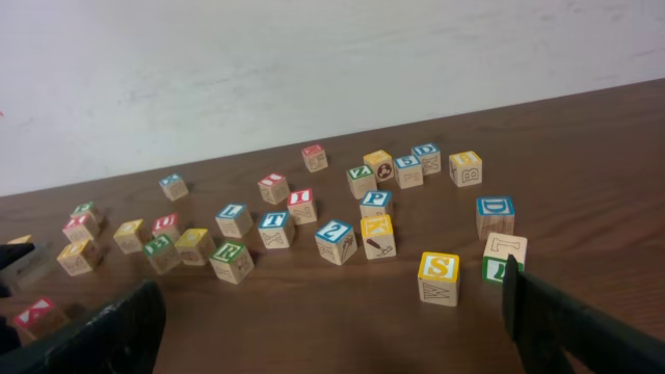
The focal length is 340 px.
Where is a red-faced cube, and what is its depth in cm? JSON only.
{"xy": [301, 206], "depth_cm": 40.2}
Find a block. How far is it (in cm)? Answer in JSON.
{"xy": [440, 264], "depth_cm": 27.8}
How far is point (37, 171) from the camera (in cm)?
70.2
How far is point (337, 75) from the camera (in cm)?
57.1
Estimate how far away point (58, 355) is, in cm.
5.8
